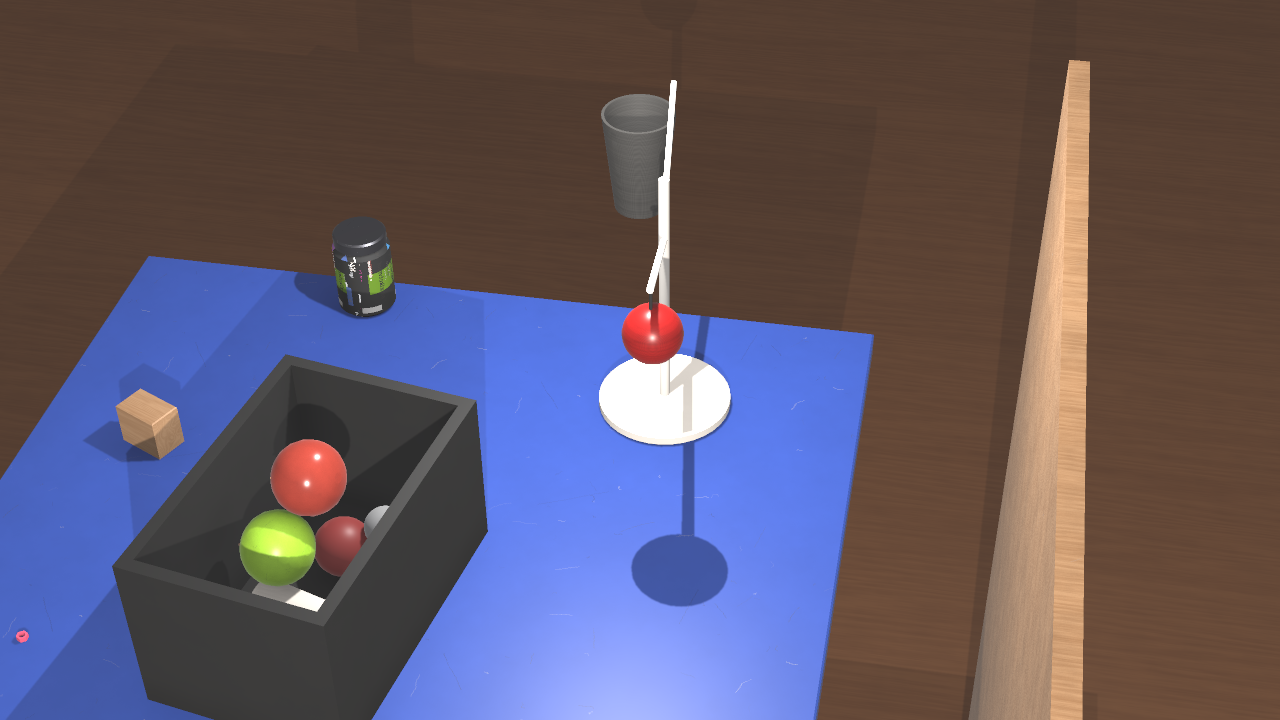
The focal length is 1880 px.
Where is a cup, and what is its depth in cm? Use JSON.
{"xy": [636, 151], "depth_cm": 190.5}
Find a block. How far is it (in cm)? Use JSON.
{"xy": [150, 423], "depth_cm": 190.5}
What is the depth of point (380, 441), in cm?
180.4
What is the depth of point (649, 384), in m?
1.997
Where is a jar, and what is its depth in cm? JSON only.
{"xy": [363, 266], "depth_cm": 206.4}
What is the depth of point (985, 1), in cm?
455.8
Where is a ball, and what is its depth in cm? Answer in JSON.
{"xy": [652, 333], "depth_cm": 168.4}
